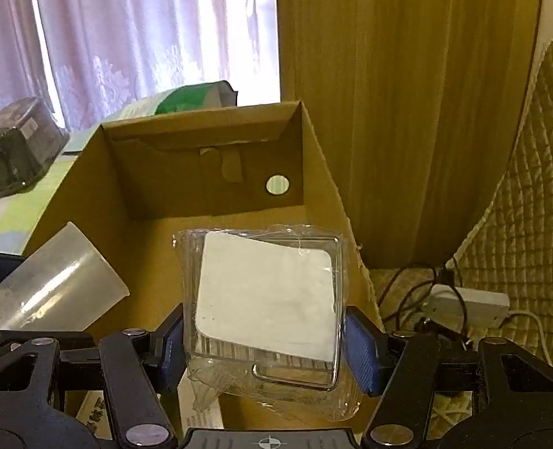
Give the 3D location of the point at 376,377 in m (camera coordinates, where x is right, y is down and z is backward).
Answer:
(0.025, 0.038, -0.097)

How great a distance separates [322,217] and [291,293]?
0.677 feet

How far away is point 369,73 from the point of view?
671 mm

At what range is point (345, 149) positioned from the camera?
0.762 meters

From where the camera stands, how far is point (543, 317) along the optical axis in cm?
58.8

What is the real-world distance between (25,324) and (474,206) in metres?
0.923

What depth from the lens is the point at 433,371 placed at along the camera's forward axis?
0.258 ft

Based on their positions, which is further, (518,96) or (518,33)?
(518,96)

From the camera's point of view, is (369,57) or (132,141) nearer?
(132,141)

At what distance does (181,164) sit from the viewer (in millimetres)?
426

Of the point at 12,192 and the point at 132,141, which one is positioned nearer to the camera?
the point at 132,141

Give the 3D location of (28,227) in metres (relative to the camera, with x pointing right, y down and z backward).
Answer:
(-0.320, 0.005, -0.473)

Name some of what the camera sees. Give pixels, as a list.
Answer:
- clear plastic case (270,303)

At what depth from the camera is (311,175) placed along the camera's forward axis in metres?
0.384

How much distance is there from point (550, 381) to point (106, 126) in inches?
16.53

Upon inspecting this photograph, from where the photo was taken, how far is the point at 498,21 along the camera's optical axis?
0.616m

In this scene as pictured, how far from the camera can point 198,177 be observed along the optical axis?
438mm

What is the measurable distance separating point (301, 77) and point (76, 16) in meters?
1.100
